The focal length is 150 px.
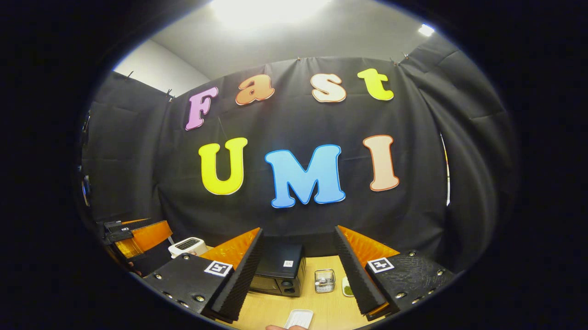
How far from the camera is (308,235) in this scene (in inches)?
24.86

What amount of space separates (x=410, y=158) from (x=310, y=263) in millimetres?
764

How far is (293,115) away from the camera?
659mm

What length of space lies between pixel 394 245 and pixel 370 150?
0.605 meters

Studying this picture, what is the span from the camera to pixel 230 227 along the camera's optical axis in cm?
68.3

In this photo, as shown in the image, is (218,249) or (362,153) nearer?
(218,249)

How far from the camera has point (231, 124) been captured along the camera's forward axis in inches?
27.64

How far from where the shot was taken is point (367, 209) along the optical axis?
596 mm

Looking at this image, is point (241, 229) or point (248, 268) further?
point (241, 229)

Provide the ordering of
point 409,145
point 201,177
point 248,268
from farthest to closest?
point 201,177 → point 409,145 → point 248,268

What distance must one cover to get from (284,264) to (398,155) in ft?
2.328

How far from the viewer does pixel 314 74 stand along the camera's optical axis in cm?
65.7

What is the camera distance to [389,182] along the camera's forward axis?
584 millimetres

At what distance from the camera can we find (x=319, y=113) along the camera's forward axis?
2.110 ft

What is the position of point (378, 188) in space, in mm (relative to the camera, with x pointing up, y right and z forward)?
(-106, 384, 592)

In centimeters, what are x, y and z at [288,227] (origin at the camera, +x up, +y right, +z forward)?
(-32.0, -3.0, 64.6)

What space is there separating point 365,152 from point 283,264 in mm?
609

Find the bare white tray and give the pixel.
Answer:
[299,317]
